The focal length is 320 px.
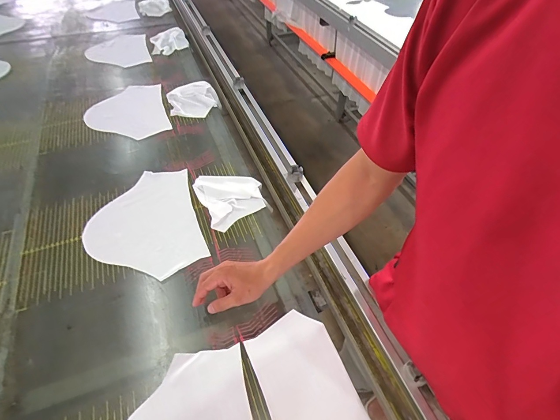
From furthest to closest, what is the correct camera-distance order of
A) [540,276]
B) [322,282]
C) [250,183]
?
[250,183]
[322,282]
[540,276]

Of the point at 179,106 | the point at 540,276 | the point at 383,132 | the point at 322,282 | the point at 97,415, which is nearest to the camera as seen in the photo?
the point at 540,276

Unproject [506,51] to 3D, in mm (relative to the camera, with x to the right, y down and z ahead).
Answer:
(148, -103, 207)

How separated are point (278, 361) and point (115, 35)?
1483mm

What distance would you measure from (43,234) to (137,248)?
0.217 metres

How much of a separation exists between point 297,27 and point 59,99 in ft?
5.316

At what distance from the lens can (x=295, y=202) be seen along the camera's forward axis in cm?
78.6

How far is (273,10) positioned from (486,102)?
7.842 feet

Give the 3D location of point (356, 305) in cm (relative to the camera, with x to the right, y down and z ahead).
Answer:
(14.9, 18.6, 61.8)

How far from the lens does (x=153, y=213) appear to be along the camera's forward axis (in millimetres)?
759

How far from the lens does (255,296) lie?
0.549m

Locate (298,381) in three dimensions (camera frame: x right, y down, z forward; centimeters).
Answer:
(3.0, 28.7, 53.2)

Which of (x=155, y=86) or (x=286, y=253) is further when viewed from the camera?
(x=155, y=86)

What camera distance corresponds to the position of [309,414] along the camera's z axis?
1.634 feet

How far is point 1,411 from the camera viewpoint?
1.607 feet

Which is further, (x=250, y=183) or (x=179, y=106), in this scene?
(x=179, y=106)

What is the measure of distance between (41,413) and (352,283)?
1.849 ft

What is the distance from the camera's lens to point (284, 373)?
0.540m

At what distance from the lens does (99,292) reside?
0.620 metres

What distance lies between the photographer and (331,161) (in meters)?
2.099

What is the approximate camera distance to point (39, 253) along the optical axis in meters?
0.668

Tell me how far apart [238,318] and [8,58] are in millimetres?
1367

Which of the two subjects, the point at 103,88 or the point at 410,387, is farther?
the point at 103,88
